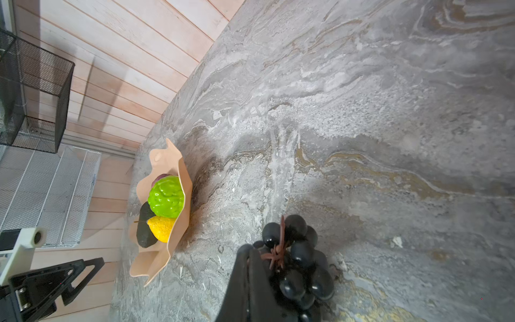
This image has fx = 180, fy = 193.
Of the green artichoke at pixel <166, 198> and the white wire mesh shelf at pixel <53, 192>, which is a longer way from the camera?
The white wire mesh shelf is the farther one.
